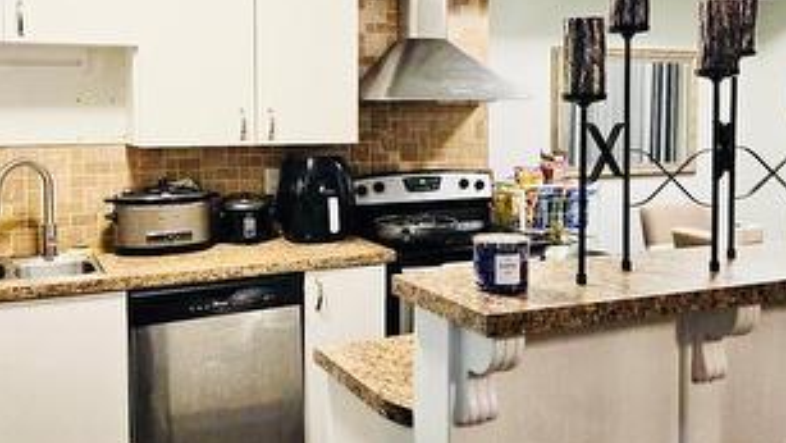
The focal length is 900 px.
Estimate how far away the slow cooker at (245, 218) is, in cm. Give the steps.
Edges: (217, 218), (273, 218)
True span ≈ 22.1 cm
Span in the image = 273 − 217 = 56 px
Depth = focal length × true span / span in the image = 900 × 22.1 / 56 = 355.2 cm
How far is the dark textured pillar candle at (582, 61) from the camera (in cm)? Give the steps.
Edges: (585, 16), (584, 106)
True span ≈ 18.4 cm
Span in the image = √((585 − 584)² + (106 − 16)²) = 90 px
Depth = focal length × true span / span in the image = 900 × 18.4 / 90 = 184.0 cm
